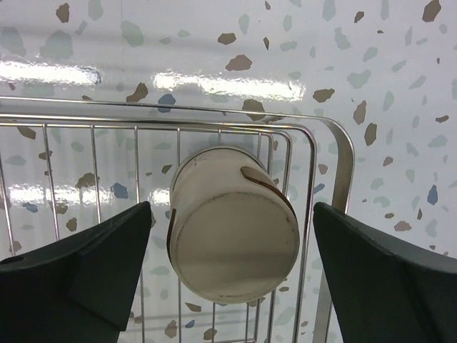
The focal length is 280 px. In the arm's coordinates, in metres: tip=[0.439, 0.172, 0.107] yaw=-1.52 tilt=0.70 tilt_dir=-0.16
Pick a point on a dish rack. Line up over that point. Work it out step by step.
Dish rack: pixel (267, 130)
Spot straight below the gripper: (231, 209)
Gap right in the picture: about 0.046 m
Gap up in the picture: about 0.037 m
Picture right, in the arm's axes = (cos(yaw), sin(yaw)) = (cos(-1.52), sin(-1.52)) = (0.051, -0.999)
Picture up, in the arm's axes = (-sin(yaw), cos(yaw)) = (0.999, 0.051)
Move = gap right * picture right + gap up * picture up = 0.046 * (0.051, -0.999) + 0.037 * (0.999, 0.051) = (0.039, -0.044) m
New position = tip + move = (0.439, 0.172) + (0.039, -0.044) = (0.478, 0.128) m
Distance to move = sqrt(0.039^2 + (-0.044)^2) = 0.059 m
Already lined up (within 0.02 m)? 0.059 >= 0.02, so no
